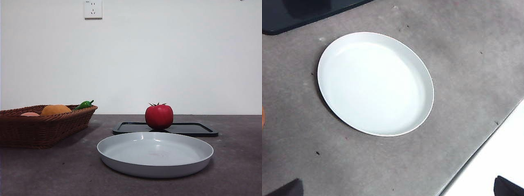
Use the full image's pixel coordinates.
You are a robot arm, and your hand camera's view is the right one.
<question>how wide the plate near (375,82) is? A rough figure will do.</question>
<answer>19 cm</answer>
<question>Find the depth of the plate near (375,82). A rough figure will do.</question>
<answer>It's 42 cm away.</answer>
